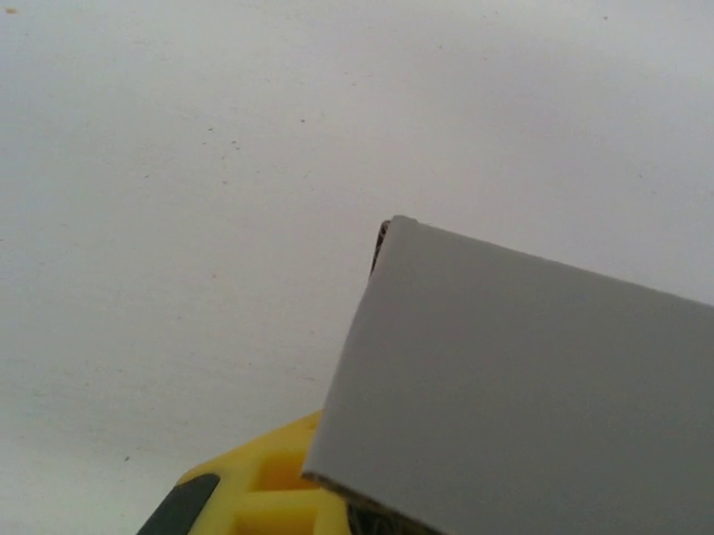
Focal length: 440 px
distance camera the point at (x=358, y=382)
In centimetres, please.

roughly 5.5 cm

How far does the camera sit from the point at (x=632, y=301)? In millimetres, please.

roughly 60 mm

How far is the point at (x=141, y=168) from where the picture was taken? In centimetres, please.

roughly 15.3 cm

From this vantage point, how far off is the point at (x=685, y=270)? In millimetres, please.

roughly 171 mm

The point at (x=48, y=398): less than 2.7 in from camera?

no

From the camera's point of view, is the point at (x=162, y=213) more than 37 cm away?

no

